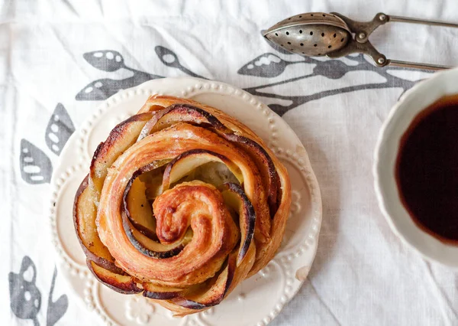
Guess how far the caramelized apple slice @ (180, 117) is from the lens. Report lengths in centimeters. 39.9 cm
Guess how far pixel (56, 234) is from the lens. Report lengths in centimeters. 43.8 cm
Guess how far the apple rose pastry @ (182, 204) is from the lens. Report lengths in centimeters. 38.3 cm
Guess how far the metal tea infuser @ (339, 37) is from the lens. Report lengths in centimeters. 44.0 cm
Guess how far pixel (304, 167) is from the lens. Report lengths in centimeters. 43.4 cm
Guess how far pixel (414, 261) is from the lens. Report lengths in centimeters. 44.7 cm
